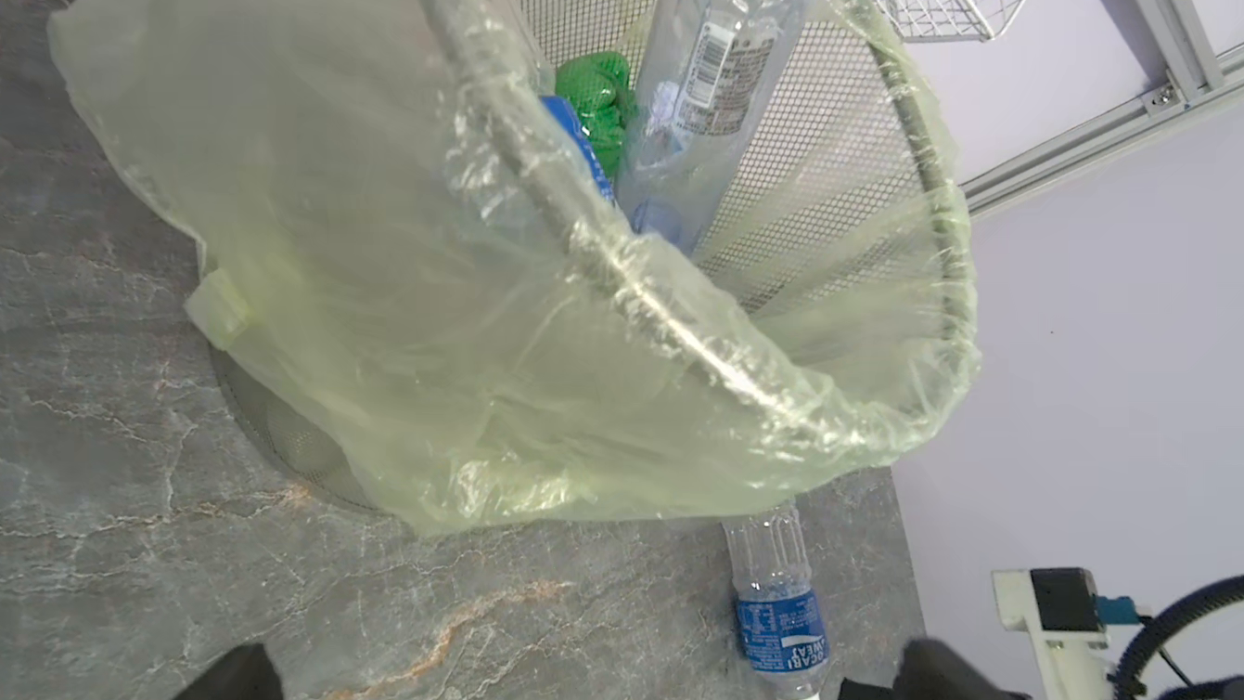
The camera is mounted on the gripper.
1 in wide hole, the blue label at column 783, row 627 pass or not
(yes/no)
No.
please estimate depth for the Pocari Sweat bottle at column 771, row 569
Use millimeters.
485 mm.
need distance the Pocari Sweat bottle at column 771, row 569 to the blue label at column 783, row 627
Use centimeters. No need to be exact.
4 cm.
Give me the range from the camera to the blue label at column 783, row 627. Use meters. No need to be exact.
0.47 m.
